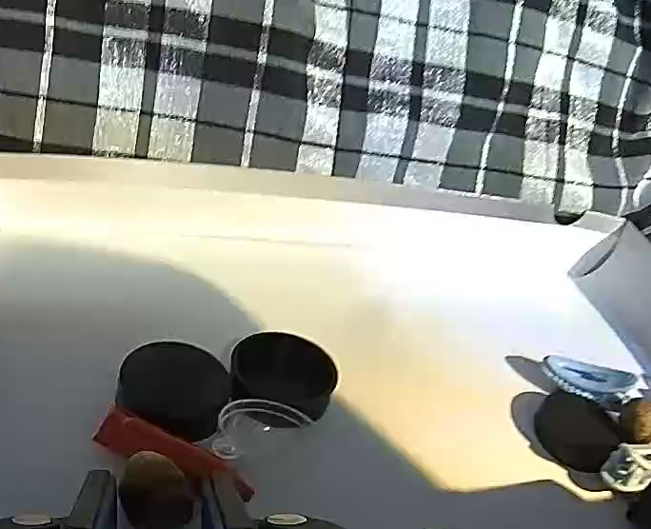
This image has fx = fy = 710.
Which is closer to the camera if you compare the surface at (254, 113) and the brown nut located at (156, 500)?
The brown nut located at (156, 500).

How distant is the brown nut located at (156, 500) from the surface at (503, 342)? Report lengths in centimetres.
16.1 centimetres.

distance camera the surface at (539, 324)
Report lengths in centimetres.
29.4 centimetres.

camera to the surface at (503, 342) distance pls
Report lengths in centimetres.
27.6 centimetres.

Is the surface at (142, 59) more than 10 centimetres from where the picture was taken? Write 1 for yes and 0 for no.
1

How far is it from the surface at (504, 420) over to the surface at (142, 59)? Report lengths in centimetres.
19.1 centimetres.

